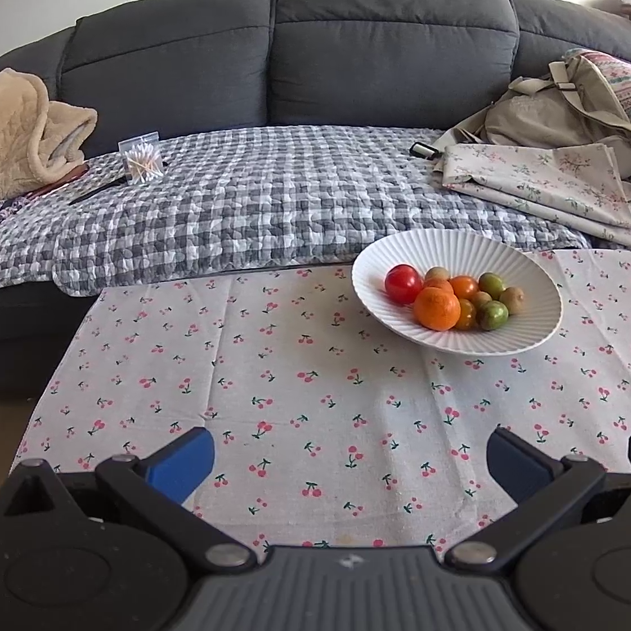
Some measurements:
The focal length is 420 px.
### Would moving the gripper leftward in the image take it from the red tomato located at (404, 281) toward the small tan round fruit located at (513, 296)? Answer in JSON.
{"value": "no"}

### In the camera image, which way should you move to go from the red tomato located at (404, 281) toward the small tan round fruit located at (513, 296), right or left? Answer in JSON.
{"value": "right"}

